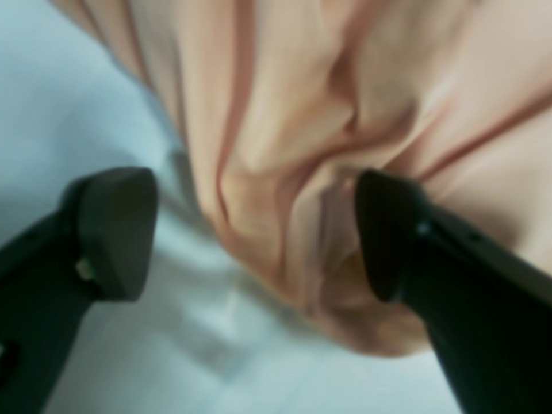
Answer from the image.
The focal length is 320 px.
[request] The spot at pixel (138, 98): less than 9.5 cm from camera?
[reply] no
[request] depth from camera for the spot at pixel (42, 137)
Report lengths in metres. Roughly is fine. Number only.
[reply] 0.14
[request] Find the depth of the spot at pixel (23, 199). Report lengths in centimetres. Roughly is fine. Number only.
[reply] 14
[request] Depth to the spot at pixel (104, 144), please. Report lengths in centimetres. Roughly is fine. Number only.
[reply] 14
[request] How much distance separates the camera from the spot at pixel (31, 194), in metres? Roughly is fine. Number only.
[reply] 0.14
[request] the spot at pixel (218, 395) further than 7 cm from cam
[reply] yes
